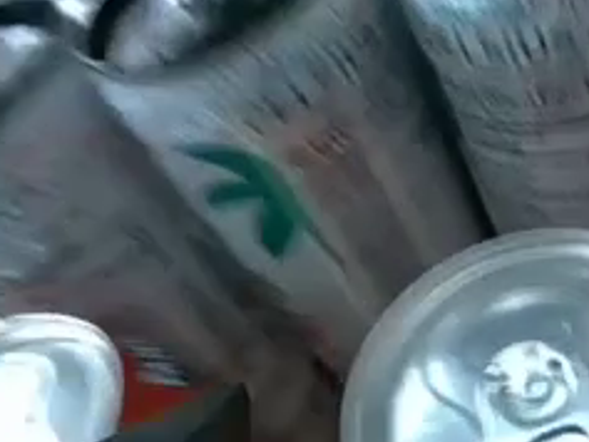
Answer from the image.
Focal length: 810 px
### Checking: how far is the surface at 180,244 from my camera right now, in cm?
17.9

### Would you say the red can at 545,423 sits under 20 centimetres away from the camera? Reply YES or NO.
YES

### Which is further into the scene, the surface at 165,299 or the surface at 123,405?
surface at 165,299

### How long would a straight line from the red can at 545,423 to the surface at 577,100 be, in cm?
5.5

### closer one? the surface at 503,311 / the surface at 137,155
surface at 503,311

### Please tell me the depth of the surface at 289,16 as seen from the camera. (Unit: cm)
13.6

### Measure the surface at 137,155 to the surface at 289,16, straight line. (Unit: cm)
4.9

### camera to the surface at 577,100 distance pls
(Unit: cm)
12.7

